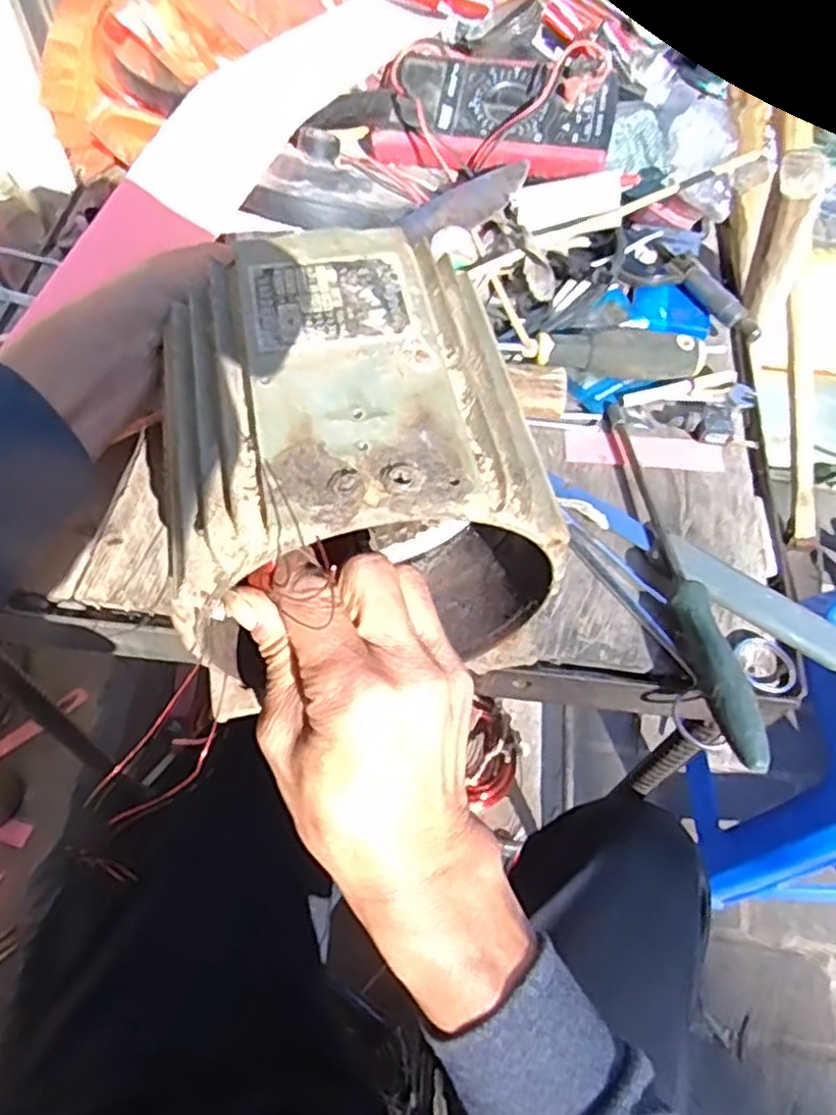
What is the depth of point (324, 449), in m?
0.266
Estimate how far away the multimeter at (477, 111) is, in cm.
54.5
